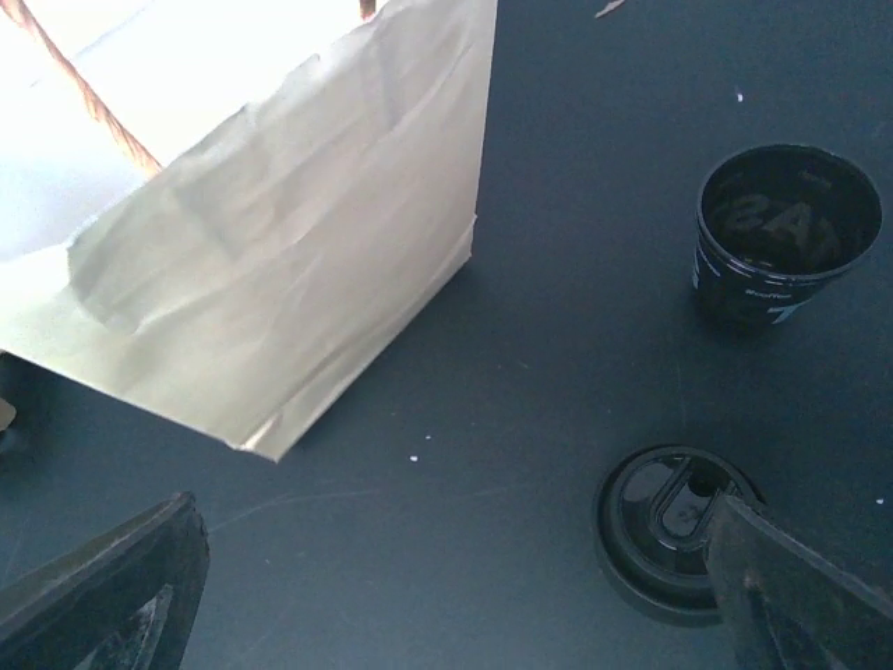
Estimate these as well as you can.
If the round black lid at (670, 528) were shoved to the right across the picture, would it head toward the edge or the middle?
Options: the middle | the edge
Answer: the edge
Say someone nudges the small black cup at (789, 231) straight away from the middle of the picture. Would it slide right or left?
Options: right | left
Answer: right
